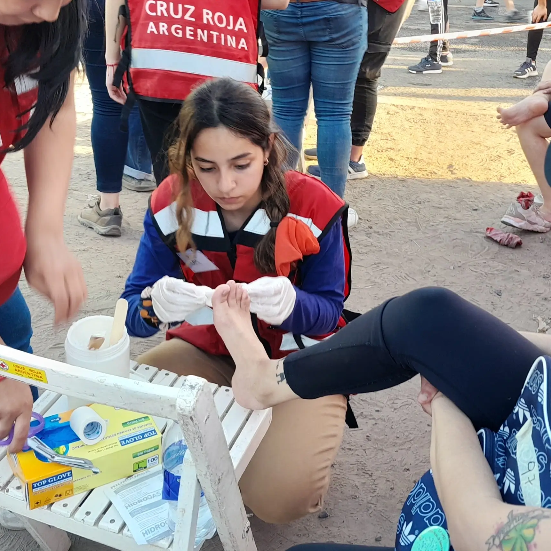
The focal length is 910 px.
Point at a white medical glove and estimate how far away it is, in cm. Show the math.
Position in the image: (176, 299)
Edge pixels: (141, 297), (212, 299)
Span in the image = √((212 - 141)² + (299 - 297)²) = 71 px
Real span ≈ 12.1 cm
Depth = focal length × real span / span in the image = 910 × 12.1 / 71 = 155.1 cm
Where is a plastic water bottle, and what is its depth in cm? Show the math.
Position in the image: (174, 486)
Edge pixels: (171, 422), (200, 545)
Span in the image = √((200 - 171)² + (545 - 422)²) = 126 px
Real span ≈ 17.6 cm
Depth = focal length × real span / span in the image = 910 × 17.6 / 126 = 127.1 cm
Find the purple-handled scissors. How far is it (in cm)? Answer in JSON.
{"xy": [10, 435], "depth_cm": 128.4}
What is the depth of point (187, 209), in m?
1.663
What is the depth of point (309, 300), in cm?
159.9
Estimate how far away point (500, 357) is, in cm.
126.3
